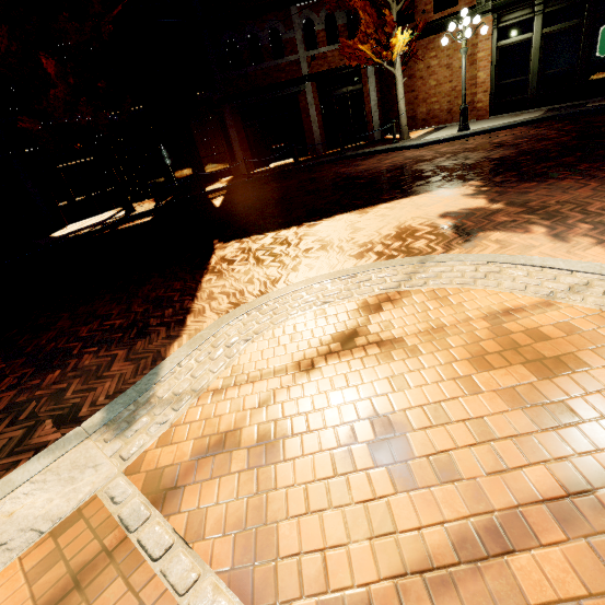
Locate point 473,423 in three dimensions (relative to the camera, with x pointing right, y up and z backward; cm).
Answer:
(110, -79, -222)

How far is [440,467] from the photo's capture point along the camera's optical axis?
2.01 m

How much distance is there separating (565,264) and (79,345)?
20.1ft

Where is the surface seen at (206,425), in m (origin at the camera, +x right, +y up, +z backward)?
(-0.78, -0.99, -2.77)

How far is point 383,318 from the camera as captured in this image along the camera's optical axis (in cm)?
374

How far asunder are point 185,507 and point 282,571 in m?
0.78

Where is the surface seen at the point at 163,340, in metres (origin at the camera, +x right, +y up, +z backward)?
(-1.78, -0.50, -4.47)

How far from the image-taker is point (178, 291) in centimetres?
592

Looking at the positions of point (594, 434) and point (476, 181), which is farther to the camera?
point (476, 181)

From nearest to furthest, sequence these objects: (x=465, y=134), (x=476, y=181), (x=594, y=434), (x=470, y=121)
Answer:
(x=594, y=434)
(x=476, y=181)
(x=465, y=134)
(x=470, y=121)

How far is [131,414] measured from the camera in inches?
121

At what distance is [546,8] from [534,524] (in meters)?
17.7

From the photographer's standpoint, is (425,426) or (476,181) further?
(476,181)

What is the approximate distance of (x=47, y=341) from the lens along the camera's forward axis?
5.28 m

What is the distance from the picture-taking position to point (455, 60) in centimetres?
1519

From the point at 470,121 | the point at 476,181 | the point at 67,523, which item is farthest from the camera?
the point at 470,121

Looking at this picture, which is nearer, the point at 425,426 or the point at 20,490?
the point at 425,426

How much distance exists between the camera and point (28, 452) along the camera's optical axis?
3154 mm

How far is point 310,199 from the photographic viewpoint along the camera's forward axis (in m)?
10.0

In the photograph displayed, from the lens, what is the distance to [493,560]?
1569mm

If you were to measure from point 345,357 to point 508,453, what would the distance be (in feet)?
4.99

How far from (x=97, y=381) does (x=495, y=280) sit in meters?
4.61

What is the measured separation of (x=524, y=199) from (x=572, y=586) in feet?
20.0
